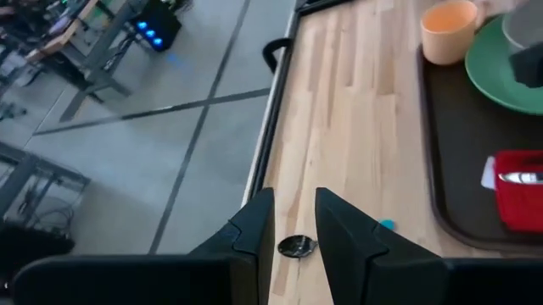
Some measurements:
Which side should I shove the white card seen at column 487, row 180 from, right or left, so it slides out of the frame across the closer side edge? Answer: left
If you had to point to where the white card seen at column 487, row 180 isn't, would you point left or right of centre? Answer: left
